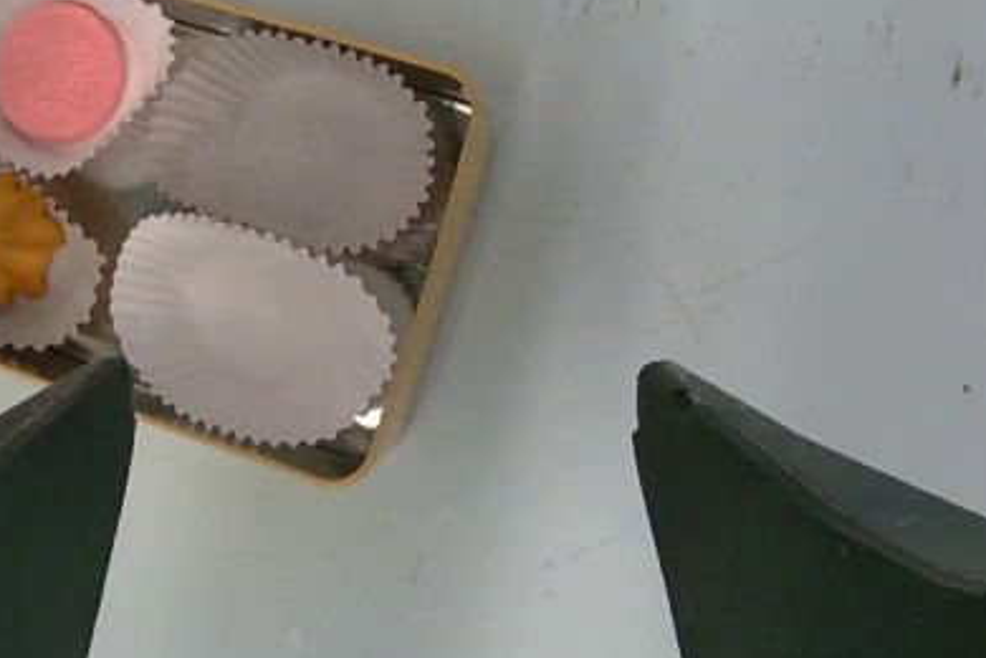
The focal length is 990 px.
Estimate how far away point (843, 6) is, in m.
0.284
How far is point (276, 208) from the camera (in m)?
0.288
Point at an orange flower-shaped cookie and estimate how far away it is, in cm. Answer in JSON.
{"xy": [3, 223], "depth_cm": 31.1}
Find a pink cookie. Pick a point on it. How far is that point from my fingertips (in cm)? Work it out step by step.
Where the fingertips would meet: at (380, 381), depth ≈ 14.9 cm
Pink cookie: at (59, 59), depth ≈ 30.5 cm
Forward = object depth − fingertip depth = 30.5 − 14.9 = 15.6 cm
Right of the fingertips ≈ -10.1 cm
Down from the fingertips ≈ -8.2 cm
Distance = √(forward² + right² + down²) = √(15.6² + (-10.1)² + (-8.2)²) = 20.3 cm
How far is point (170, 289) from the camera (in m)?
0.294
